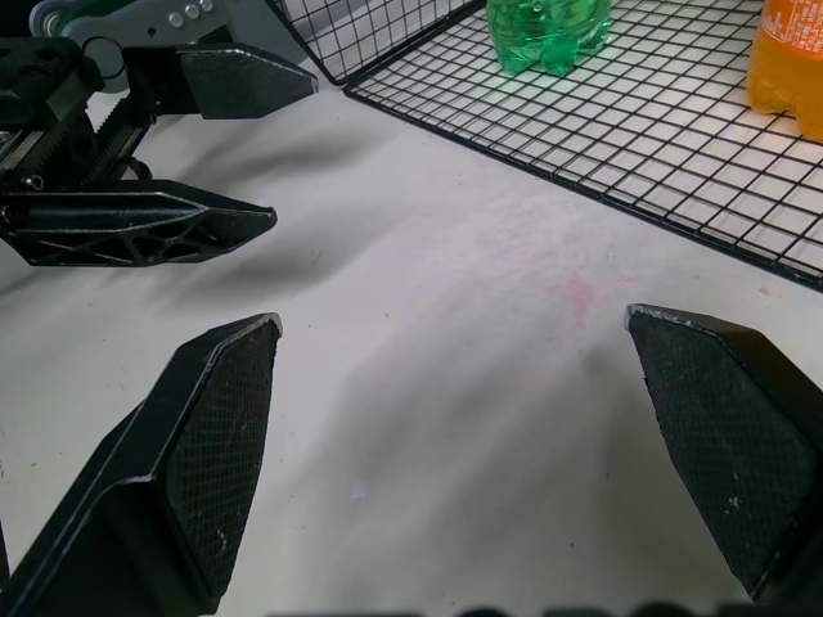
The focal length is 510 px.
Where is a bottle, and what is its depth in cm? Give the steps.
Location: (549, 32)
Edge pixels: (491, 37), (603, 37)
Apparent span = 603 - 491 = 112 px
Real span ≈ 5.6 cm
Depth = focal length * real span / apparent span = 510 * 5.6 / 112 = 25.5 cm
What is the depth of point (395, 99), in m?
0.291
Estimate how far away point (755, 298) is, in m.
0.146
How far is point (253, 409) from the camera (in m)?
0.087
